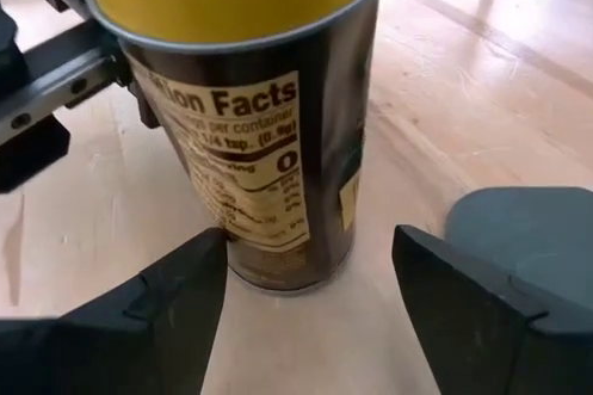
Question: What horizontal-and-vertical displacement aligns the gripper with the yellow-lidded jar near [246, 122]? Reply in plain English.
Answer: 1.6 cm left and 4.1 cm up in the end effector's frame.

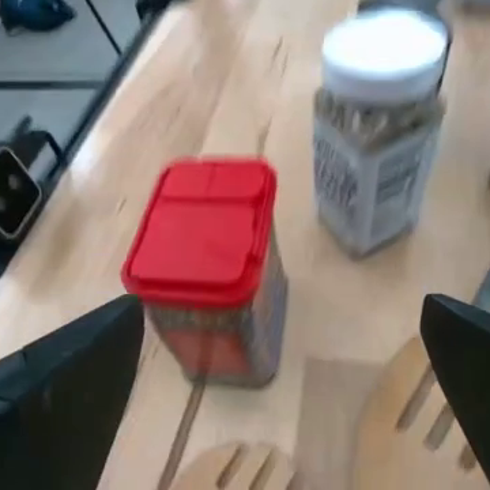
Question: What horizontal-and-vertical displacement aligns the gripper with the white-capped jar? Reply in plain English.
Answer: 4.1 cm right and 3.8 cm up in the end effector's frame.

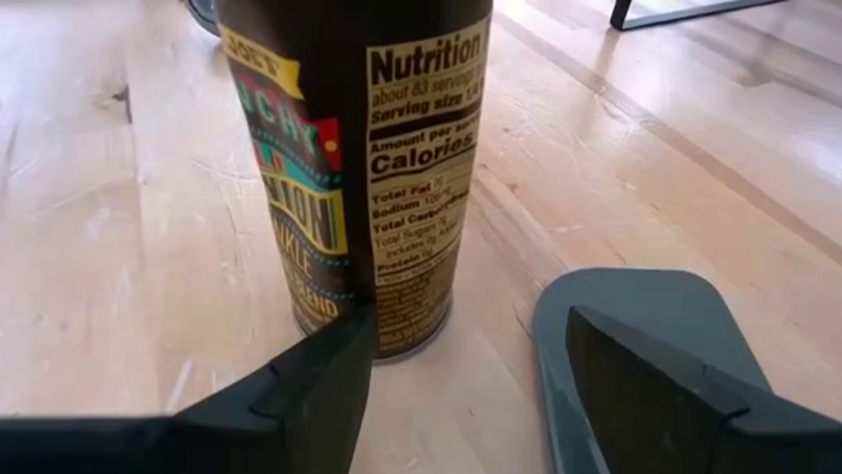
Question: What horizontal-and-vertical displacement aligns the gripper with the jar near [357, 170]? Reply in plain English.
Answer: 2.4 cm left and 4.1 cm up in the end effector's frame.

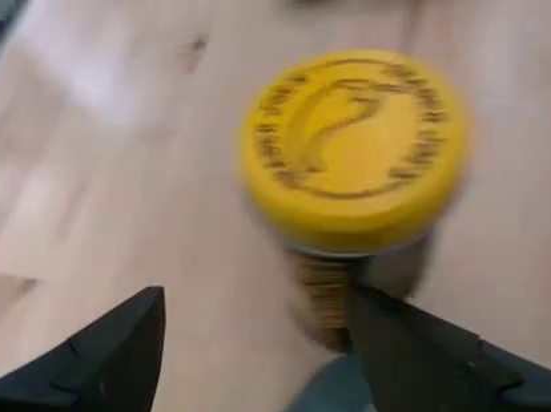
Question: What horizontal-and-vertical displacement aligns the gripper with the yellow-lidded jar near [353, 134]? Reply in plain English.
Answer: 1.6 cm right and 4.5 cm up in the end effector's frame.

